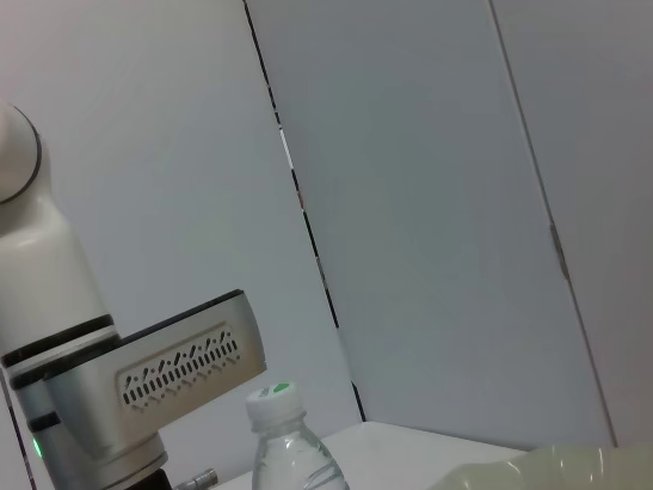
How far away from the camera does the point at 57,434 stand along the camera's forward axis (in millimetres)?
343

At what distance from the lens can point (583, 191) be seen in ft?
1.913

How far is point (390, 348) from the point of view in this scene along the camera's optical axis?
877 millimetres

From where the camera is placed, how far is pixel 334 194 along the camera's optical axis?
89.5 centimetres

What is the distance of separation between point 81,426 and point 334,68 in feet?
1.893

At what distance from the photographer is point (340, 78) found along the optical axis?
82.1 cm

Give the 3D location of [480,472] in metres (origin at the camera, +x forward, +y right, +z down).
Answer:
(0.550, 0.115, 0.171)

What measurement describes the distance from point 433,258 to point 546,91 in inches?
9.15

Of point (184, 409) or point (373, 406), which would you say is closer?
point (184, 409)

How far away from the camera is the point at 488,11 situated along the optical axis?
24.23 inches

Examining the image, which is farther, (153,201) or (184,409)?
(153,201)

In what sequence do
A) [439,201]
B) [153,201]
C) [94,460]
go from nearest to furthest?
[94,460] → [439,201] → [153,201]

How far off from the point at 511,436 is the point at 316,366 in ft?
0.983

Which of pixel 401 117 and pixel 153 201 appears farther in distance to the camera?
pixel 153 201

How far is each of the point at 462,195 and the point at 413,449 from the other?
295 mm

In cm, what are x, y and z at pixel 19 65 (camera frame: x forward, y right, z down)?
(84.2, -35.7, -20.9)

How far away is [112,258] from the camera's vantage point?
863 mm

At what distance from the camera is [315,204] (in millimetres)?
941

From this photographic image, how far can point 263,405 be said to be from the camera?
41.0 centimetres

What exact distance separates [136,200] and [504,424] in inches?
19.49

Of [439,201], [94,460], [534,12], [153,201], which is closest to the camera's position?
[94,460]

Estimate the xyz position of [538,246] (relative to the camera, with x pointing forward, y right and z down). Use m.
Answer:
(0.636, 0.185, 0.001)

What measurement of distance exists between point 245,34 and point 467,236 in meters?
0.441
